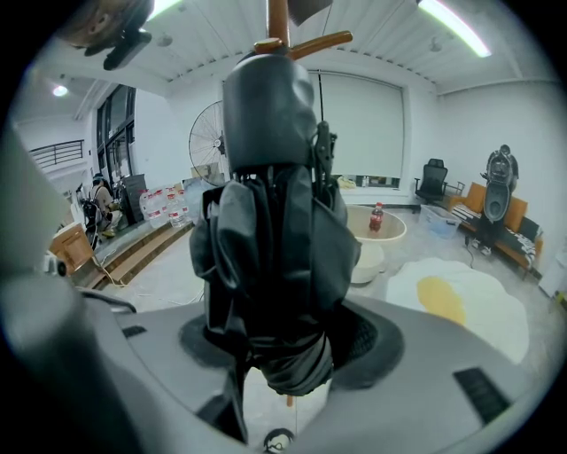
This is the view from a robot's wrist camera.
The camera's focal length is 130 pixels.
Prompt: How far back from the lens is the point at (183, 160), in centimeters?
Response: 206.3

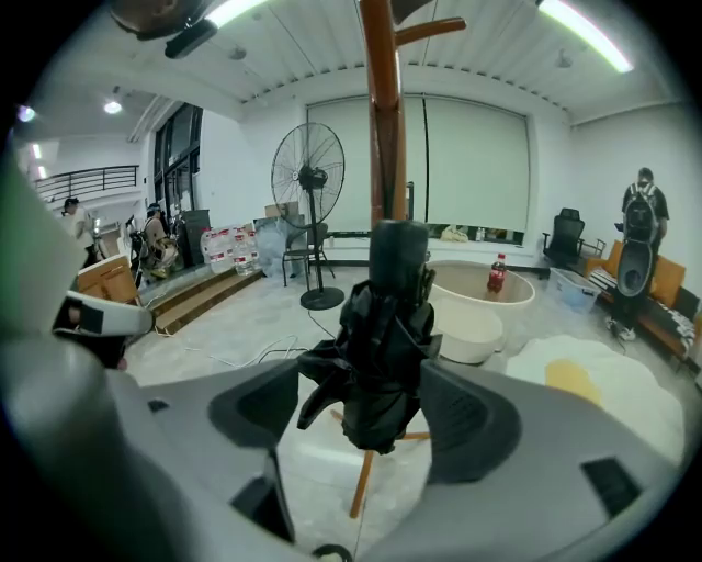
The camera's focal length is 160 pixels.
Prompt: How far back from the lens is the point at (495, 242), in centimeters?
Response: 232.5

